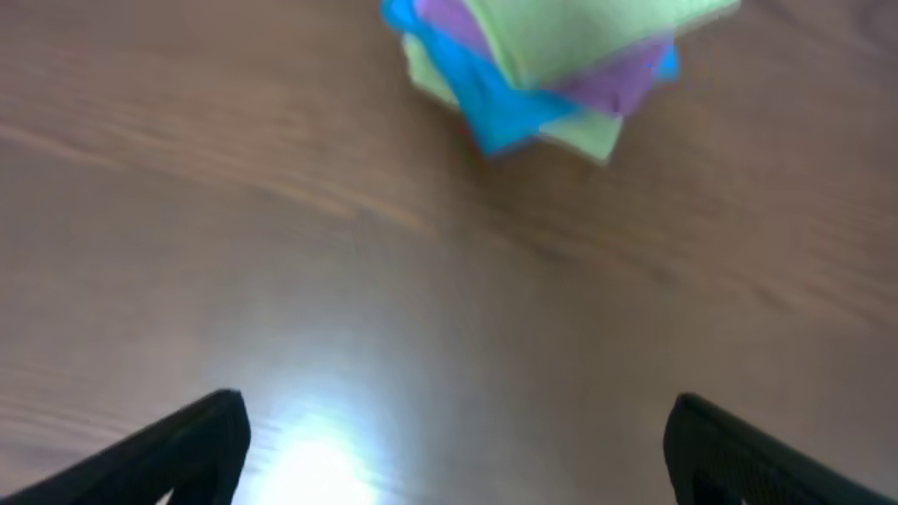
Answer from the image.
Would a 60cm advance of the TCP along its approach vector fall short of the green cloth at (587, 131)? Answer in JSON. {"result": false}
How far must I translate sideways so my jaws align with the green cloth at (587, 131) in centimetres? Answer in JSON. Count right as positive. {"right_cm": 9.4}
